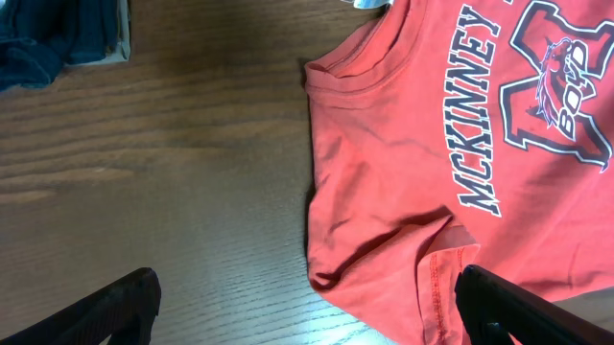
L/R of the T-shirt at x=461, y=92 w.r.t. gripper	right
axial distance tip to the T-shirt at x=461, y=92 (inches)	9
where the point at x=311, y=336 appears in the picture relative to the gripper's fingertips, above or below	below
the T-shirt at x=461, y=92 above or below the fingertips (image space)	above
